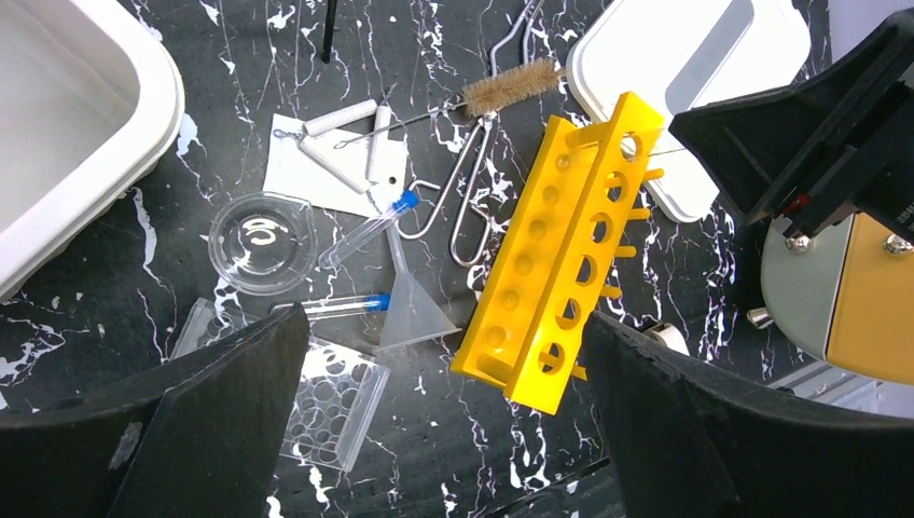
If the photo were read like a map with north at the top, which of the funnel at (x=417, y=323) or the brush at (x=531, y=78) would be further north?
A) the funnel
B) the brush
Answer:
B
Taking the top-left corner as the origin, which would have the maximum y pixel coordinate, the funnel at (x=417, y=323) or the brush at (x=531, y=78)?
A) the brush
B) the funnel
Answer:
B
